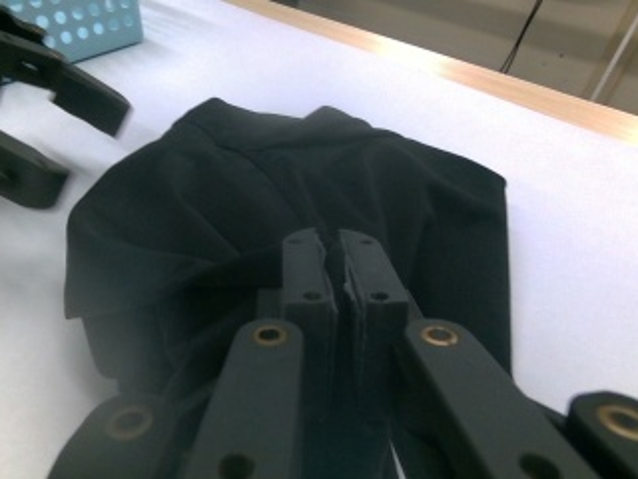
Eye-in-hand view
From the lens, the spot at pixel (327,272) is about 3.8 inches away.
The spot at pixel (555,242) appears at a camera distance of 9.4 inches.
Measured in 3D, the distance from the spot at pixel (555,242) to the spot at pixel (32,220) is 11.1 inches.
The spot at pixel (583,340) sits 7.7 inches from the camera.
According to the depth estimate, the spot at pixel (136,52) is 15.1 inches from the camera.
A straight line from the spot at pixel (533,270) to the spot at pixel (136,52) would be 14.5 inches long.
